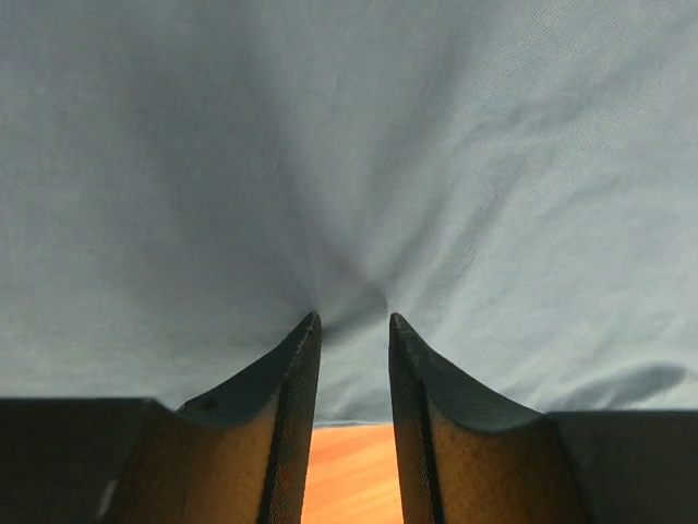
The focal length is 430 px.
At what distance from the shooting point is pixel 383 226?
0.135m

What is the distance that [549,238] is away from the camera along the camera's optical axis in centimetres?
16.2

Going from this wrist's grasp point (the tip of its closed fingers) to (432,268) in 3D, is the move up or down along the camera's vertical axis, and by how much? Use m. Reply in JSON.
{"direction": "up", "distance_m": 0.019}

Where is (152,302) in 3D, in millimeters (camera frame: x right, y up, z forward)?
(-61, -11, 126)

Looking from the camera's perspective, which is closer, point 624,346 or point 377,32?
point 377,32

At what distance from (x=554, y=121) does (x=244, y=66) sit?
0.312 ft

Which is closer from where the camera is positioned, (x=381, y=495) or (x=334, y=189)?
(x=334, y=189)

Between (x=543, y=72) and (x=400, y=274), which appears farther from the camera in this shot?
(x=400, y=274)

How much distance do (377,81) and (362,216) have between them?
39mm

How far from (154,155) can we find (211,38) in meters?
0.030

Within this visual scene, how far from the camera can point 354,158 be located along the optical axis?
0.391ft

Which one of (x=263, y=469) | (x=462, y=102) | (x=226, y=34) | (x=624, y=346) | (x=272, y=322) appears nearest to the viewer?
(x=263, y=469)

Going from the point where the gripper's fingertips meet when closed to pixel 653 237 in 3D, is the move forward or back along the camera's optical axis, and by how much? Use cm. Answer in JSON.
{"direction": "forward", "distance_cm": 3.2}

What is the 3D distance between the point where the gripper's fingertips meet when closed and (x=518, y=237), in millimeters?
68

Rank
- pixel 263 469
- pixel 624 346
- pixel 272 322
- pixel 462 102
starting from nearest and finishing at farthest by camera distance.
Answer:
1. pixel 263 469
2. pixel 462 102
3. pixel 272 322
4. pixel 624 346

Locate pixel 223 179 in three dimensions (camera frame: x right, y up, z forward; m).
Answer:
(-0.035, 0.022, 0.111)

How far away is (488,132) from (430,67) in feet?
0.094

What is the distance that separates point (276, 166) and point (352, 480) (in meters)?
0.170

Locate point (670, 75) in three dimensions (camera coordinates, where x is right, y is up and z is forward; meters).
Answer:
(0.102, 0.062, 0.137)

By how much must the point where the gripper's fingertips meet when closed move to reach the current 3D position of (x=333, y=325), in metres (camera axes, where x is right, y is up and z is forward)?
(-0.007, -0.001, 0.004)

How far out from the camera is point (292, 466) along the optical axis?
0.281ft

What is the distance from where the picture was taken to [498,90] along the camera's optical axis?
121 millimetres

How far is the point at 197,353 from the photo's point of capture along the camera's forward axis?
0.141m

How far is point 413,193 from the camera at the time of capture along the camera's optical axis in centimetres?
13.1

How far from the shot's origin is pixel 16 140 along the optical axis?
3.64 inches

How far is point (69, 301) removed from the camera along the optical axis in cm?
11.7

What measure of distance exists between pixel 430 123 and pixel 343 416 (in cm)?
12.5
